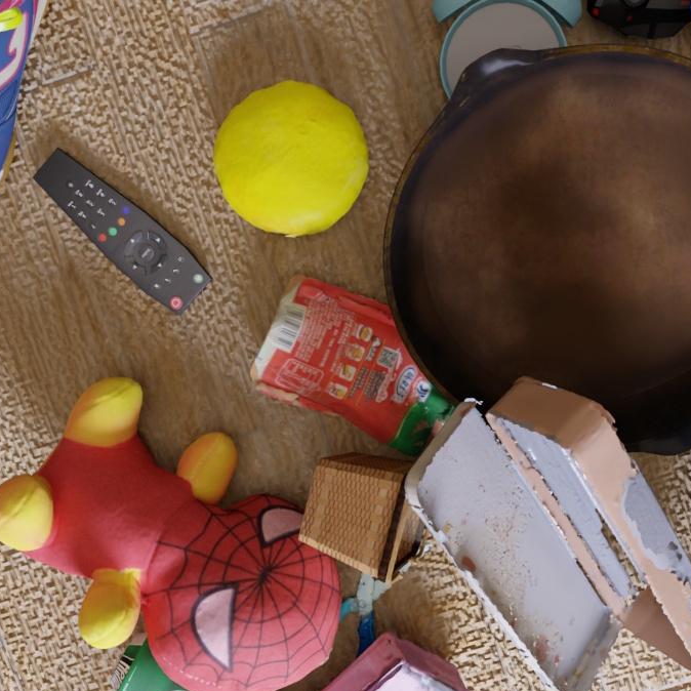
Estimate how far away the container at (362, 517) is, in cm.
56.7
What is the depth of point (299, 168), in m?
0.55
